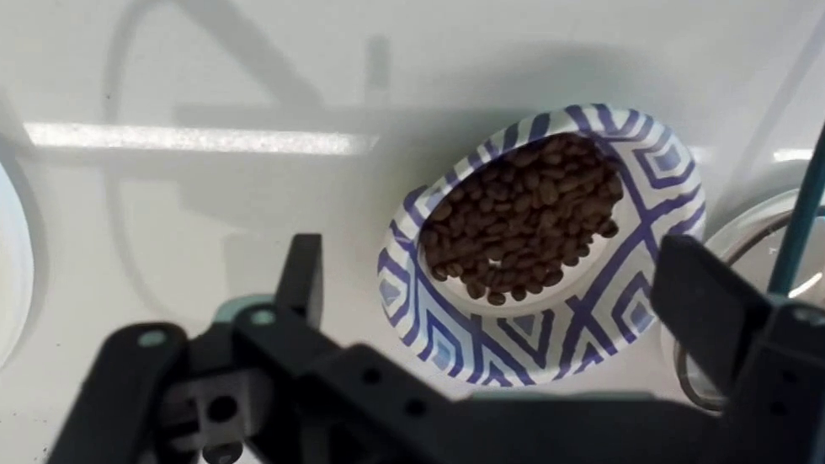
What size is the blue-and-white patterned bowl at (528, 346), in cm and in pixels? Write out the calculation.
Physical size ≈ 14.9 cm
Opposite edges: (407, 346), (689, 151)
Apparent size = sqrt((689 - 407)^2 + (346 - 151)^2) = 343 px
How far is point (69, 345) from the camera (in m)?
0.290
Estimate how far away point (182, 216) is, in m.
0.268
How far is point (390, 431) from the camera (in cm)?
8.1
